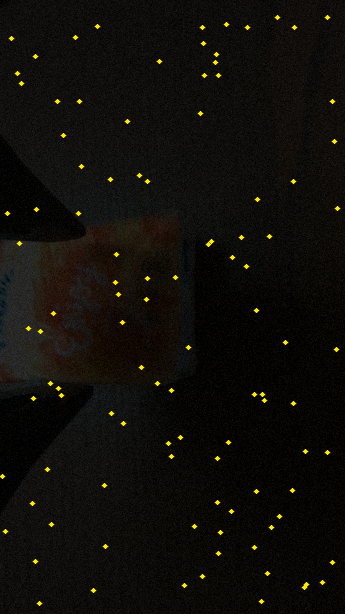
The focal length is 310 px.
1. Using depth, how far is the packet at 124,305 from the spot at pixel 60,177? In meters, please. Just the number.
0.082
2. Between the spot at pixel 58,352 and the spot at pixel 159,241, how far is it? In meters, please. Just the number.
0.046
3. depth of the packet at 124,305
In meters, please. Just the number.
0.093
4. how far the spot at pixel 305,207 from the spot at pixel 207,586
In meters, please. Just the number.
0.131
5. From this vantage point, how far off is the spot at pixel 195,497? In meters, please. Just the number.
0.107
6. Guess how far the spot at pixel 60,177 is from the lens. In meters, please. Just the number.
0.140
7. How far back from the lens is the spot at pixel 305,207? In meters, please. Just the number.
0.107
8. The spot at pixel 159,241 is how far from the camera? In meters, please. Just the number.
0.095
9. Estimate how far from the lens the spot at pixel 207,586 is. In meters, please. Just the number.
0.102
